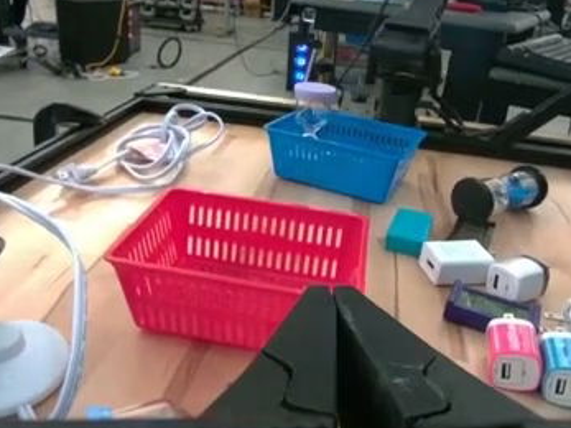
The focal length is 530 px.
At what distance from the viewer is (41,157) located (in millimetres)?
543

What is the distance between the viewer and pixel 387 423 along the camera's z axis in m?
0.068

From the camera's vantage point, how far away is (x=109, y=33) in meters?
3.894

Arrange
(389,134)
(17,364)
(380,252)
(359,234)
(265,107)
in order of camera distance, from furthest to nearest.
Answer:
(265,107)
(389,134)
(380,252)
(359,234)
(17,364)

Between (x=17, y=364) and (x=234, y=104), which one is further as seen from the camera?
(x=234, y=104)

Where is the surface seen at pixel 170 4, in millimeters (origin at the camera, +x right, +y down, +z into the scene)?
(-1020, -1857, 4706)

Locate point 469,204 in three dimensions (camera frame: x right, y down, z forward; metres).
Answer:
(0.177, -0.009, 0.510)

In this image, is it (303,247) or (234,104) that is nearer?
(303,247)

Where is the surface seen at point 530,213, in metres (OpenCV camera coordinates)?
(0.259, -0.001, 0.561)

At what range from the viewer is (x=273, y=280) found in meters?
0.399

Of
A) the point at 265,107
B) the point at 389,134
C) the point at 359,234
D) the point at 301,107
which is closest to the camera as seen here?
the point at 359,234

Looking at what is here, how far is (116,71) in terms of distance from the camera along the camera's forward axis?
157.61 inches

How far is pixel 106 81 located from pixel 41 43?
2.482ft

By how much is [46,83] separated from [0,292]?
379.7cm

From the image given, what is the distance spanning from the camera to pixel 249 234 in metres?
0.404

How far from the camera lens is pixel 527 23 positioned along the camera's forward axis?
107.8cm

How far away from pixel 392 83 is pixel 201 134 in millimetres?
258

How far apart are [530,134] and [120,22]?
3.779 m

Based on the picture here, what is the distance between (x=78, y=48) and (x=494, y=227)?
392.1 centimetres

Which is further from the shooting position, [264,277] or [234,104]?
[234,104]

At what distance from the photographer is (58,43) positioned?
12.703 ft

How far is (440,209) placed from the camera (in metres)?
0.550

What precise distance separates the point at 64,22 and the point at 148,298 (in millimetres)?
3969
